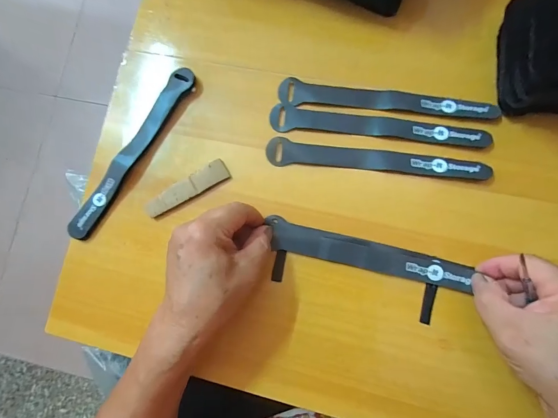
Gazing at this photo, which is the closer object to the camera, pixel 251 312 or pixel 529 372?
pixel 529 372

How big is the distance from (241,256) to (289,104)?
0.509 feet

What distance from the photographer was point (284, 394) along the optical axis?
0.937ft

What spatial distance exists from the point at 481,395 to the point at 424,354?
0.179 feet

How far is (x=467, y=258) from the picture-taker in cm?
28.0

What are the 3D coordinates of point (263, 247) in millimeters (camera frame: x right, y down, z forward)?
(-13, 31, 266)

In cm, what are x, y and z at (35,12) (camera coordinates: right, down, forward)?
(-102.9, -83.2, 136.8)

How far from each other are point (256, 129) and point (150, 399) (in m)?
0.243

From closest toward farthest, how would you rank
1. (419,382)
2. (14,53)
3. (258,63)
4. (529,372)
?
(529,372) < (419,382) < (258,63) < (14,53)

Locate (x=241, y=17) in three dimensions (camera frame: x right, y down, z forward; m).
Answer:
(-0.040, -0.204, 0.345)

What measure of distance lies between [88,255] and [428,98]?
35.7cm

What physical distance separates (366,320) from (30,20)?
70.88 inches

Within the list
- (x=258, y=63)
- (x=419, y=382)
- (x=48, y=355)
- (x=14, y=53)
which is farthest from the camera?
(x=14, y=53)

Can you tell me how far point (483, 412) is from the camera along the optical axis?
27.1 centimetres

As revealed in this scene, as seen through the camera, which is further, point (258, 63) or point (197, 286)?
point (258, 63)

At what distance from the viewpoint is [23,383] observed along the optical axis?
2.833 ft

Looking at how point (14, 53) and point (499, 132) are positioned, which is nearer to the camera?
point (499, 132)

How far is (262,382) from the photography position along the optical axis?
28.6 cm

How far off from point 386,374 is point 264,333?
4.34 inches

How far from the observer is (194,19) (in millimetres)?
345

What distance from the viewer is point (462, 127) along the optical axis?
0.290 metres

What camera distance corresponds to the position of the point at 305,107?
0.310 m

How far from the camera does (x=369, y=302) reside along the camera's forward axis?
286mm
